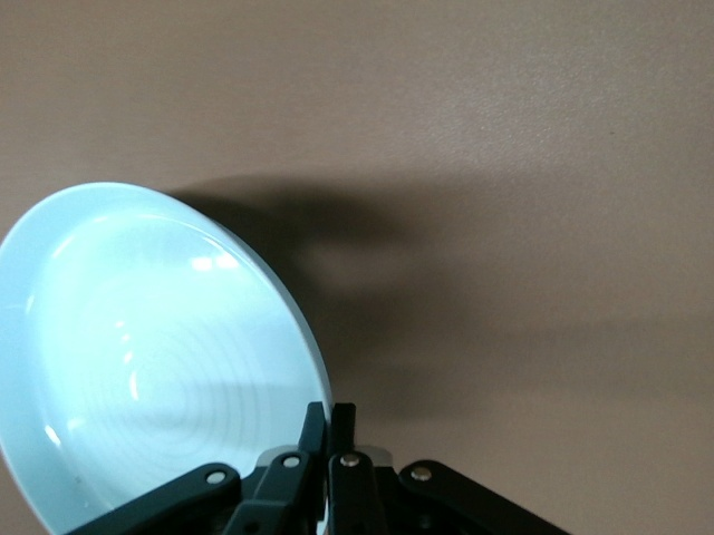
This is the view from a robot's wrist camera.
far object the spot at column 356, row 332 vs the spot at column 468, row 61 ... The spot at column 356, row 332
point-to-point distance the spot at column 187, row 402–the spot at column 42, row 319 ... 0.076 m
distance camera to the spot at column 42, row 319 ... 0.192 m
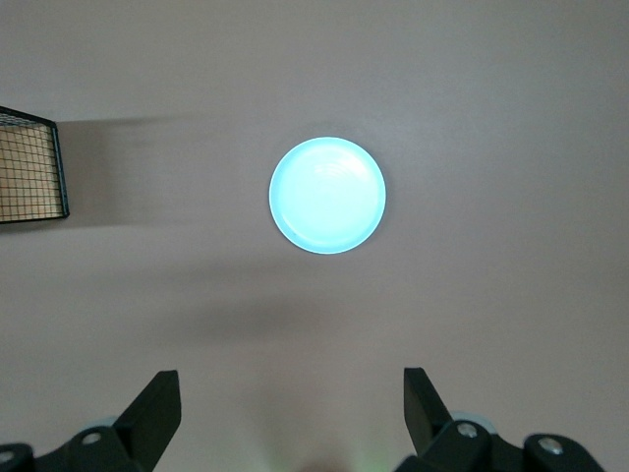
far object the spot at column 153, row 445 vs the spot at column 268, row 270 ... The spot at column 268, row 270
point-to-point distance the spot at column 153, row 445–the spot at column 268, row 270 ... 0.513 m
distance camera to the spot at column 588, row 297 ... 0.627 m
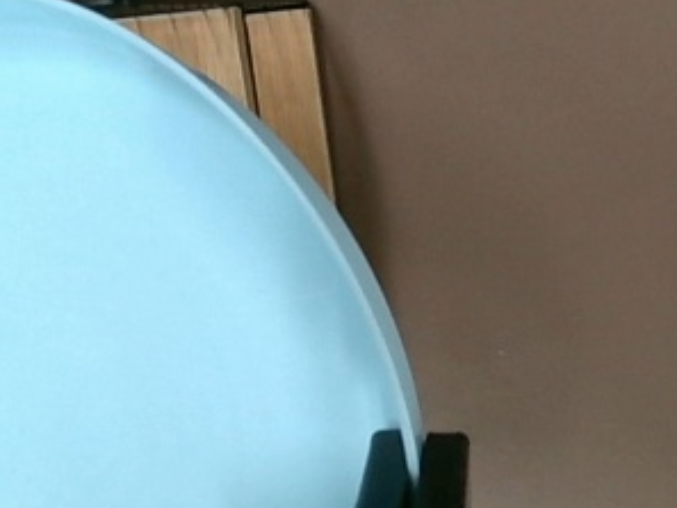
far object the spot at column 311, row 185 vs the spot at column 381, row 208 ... The spot at column 381, row 208
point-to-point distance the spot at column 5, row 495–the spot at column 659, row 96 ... 0.374 m
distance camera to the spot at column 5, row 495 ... 0.214 m
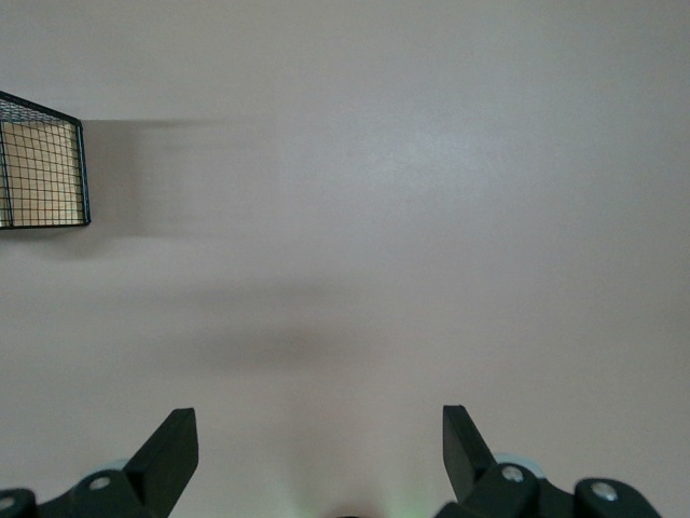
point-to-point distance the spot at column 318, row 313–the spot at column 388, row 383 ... 0.157 m
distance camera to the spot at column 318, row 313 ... 0.644 m
